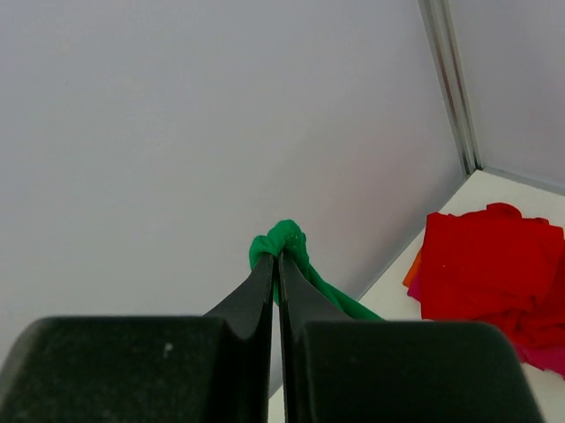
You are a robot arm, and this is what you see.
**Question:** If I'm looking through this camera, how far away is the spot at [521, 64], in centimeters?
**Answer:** 52.2

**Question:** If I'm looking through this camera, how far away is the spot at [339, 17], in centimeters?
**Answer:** 48.4

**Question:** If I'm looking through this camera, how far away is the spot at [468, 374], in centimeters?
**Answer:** 3.1

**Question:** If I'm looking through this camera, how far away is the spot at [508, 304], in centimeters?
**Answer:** 47.5

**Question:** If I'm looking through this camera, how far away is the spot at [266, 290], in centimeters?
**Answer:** 9.8

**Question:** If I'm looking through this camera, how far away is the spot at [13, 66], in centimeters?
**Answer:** 31.6

